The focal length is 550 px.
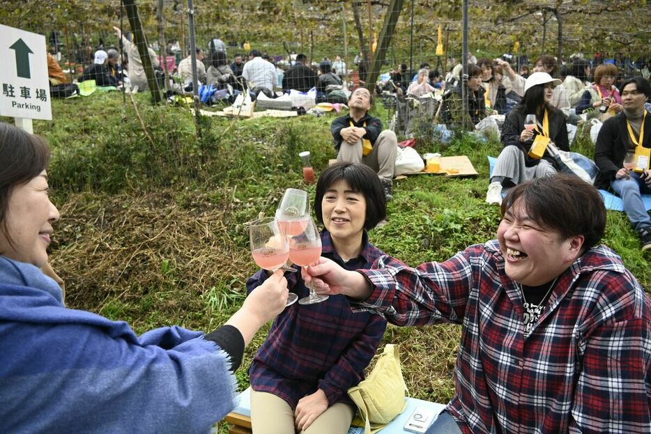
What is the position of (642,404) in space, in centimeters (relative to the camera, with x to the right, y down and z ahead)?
(104, 61, 179)

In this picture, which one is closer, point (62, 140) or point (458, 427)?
point (458, 427)

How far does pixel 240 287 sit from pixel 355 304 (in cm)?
294

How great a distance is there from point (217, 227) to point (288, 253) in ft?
12.0

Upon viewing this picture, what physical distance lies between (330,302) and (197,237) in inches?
121

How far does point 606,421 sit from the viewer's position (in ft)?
5.99

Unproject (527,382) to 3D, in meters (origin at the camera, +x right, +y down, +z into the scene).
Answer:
(0.73, 0.59, 1.96)

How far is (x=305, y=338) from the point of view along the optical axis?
2.75 m

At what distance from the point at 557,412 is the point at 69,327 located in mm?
1600

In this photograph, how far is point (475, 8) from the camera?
1069cm

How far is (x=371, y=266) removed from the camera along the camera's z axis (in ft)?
9.37

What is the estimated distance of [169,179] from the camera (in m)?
6.48

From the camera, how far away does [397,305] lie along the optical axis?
85.2 inches

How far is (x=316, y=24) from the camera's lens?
15453 mm

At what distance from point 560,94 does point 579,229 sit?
746 cm

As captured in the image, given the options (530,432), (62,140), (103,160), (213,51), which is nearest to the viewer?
(530,432)

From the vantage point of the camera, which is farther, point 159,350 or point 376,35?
point 376,35

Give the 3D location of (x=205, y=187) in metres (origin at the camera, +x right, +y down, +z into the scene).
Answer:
(-1.41, -0.35, 6.42)

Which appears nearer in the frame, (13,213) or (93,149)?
(13,213)

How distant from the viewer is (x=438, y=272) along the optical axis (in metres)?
2.24

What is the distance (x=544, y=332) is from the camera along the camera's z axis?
6.46 ft

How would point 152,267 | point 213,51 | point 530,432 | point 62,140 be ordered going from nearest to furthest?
point 530,432 < point 152,267 < point 62,140 < point 213,51

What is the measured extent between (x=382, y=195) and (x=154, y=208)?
11.8ft
